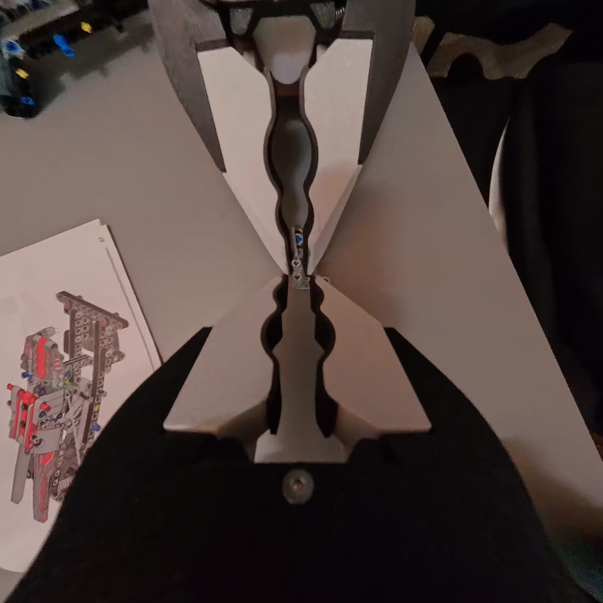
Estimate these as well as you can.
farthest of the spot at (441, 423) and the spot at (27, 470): The spot at (27, 470)
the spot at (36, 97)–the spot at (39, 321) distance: 14.7 cm
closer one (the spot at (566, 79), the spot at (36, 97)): The spot at (36, 97)
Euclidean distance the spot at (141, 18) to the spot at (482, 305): 30.2 cm
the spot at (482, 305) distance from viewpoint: 18.4 cm
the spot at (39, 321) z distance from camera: 16.9 cm
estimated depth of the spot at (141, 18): 17.8 cm
